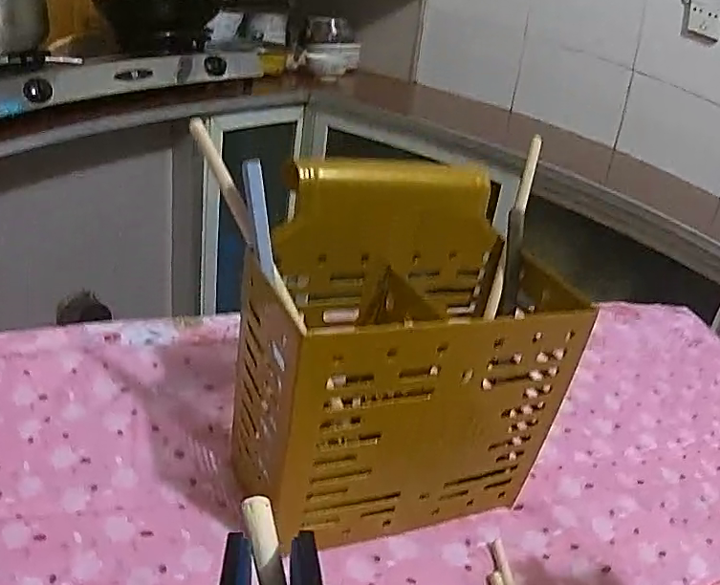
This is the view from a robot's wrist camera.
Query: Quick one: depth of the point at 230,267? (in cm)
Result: ~141 centimeters
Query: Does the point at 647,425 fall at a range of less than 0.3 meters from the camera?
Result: no
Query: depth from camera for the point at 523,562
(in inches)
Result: ~11 inches
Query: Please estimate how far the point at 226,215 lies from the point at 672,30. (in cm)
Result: ~128 centimeters
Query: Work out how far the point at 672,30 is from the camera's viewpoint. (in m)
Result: ~1.32 meters
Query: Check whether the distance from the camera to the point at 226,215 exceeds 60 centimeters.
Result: yes
